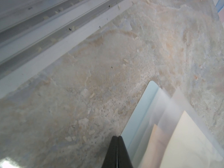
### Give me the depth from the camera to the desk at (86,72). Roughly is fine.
approx. 9 cm

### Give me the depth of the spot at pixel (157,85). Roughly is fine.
approx. 13 cm

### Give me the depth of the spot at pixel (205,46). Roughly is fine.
approx. 19 cm

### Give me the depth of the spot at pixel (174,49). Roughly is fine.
approx. 15 cm

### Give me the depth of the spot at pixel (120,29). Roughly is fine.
approx. 11 cm

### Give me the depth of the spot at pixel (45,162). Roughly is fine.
approx. 8 cm

